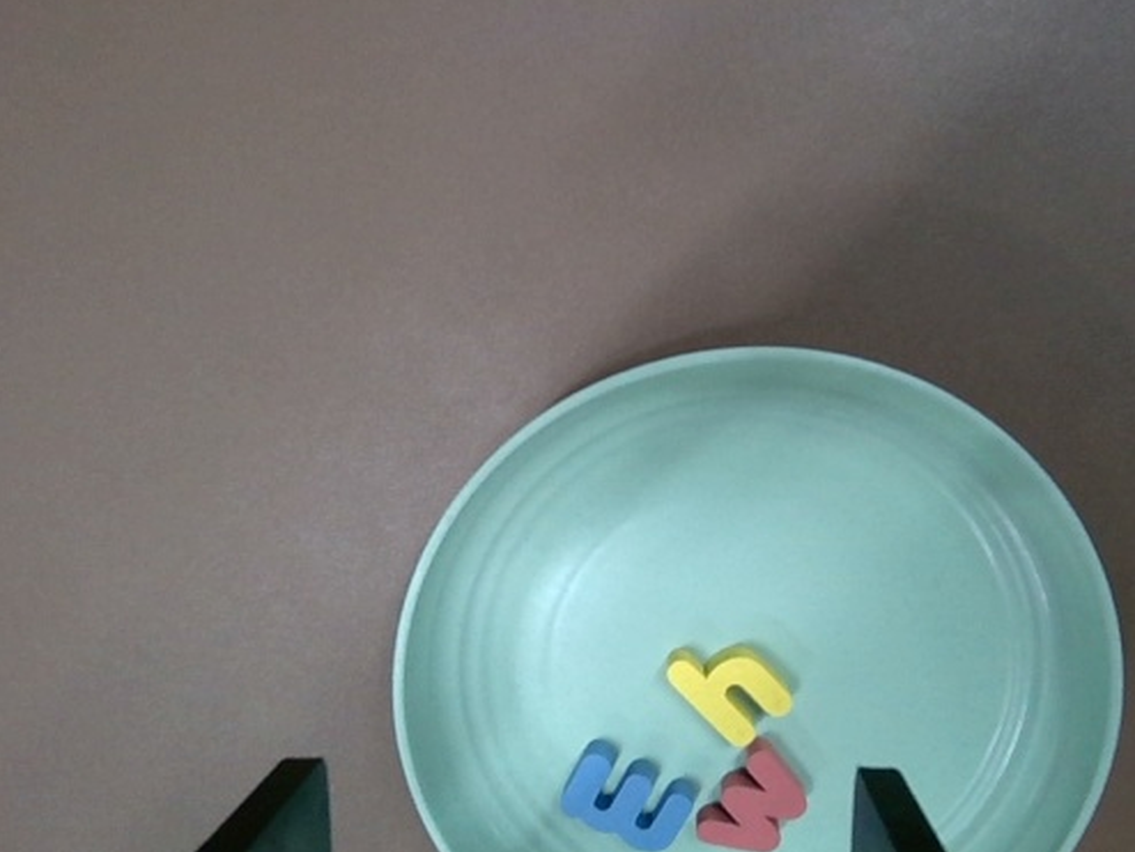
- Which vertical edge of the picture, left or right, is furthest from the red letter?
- left
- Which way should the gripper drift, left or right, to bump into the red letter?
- right
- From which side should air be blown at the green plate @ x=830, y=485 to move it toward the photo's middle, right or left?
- right
